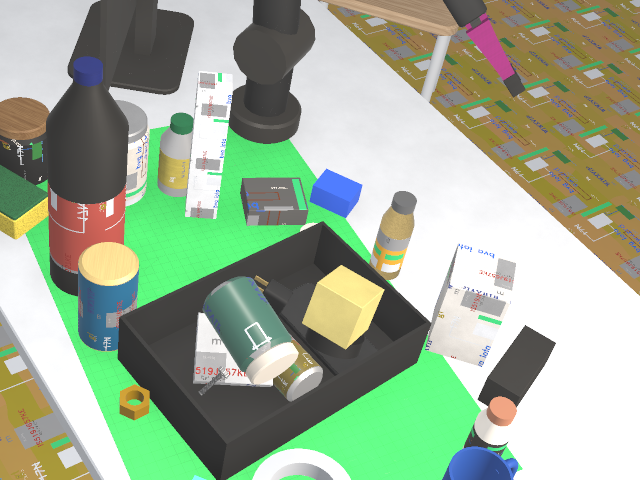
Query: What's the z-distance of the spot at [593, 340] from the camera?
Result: ~1.33 metres
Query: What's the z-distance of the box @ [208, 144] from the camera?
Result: ~1.28 metres
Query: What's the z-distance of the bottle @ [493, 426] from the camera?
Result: ~1.10 metres
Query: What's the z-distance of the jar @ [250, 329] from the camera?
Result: ~1.09 metres
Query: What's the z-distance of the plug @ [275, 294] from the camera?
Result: ~1.18 metres
